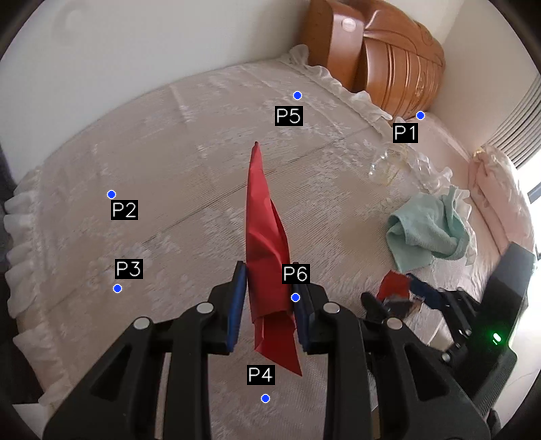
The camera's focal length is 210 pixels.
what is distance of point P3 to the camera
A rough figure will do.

Roughly 0.16 m.

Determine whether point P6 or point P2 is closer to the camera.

Point P6, I think.

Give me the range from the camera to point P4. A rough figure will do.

Somewhere near 0.14 m.

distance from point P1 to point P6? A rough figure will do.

Straight line: 1.60 m.

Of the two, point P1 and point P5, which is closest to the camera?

The closer one is point P5.

